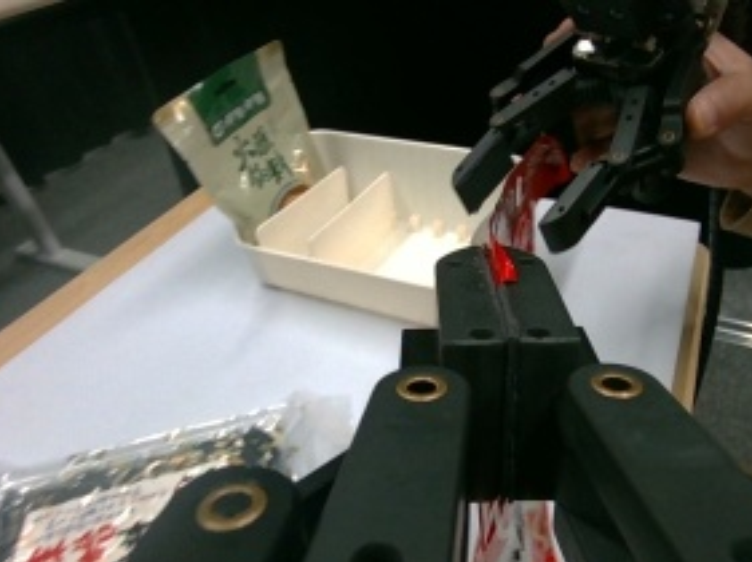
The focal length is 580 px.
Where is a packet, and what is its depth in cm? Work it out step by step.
Position in the image: (231, 127)
Endpoints: (211, 75), (300, 192)
Apparent size = sqrt((300 - 211)^2 + (192 - 75)^2) = 147 px
Real size: about 12.4 cm
Distance from the camera = focal length * real size / apparent size = 580 * 12.4 / 147 = 48.9 cm
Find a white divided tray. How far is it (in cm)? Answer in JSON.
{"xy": [351, 247], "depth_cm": 52.0}
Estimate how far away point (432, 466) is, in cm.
6.4
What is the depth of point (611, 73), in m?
0.29
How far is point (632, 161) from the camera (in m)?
0.26
